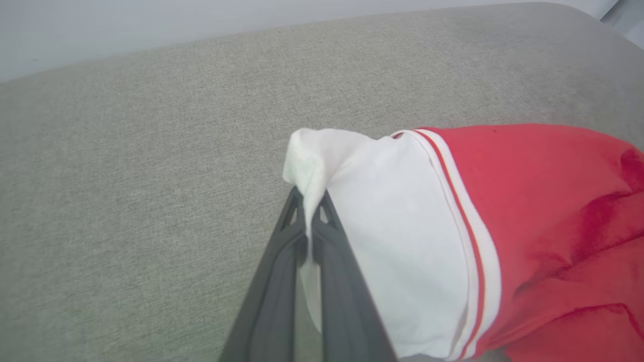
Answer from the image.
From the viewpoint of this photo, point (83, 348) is thirteen centimetres away.
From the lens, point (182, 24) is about forty centimetres away.
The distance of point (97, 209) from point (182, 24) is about thirty-seven centimetres.
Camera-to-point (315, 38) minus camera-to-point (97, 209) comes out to twelve centimetres.
